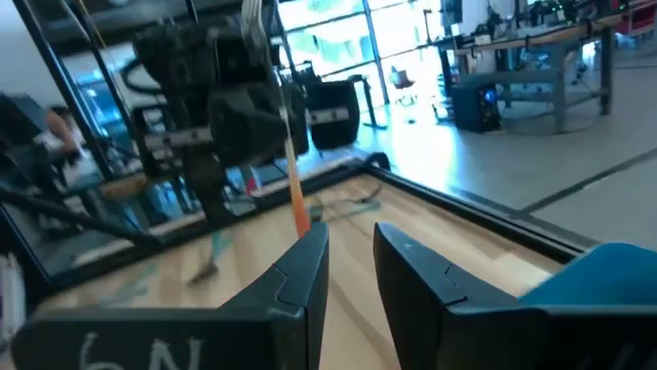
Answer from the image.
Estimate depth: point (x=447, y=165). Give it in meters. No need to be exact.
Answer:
approximately 3.13 m
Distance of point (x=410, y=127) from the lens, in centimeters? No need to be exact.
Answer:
approximately 477 cm
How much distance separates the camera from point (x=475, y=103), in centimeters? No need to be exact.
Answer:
approximately 363 cm
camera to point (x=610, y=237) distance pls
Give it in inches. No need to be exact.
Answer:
approximately 66 in
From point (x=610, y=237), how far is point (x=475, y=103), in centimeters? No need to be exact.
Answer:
approximately 228 cm
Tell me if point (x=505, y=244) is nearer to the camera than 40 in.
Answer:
yes
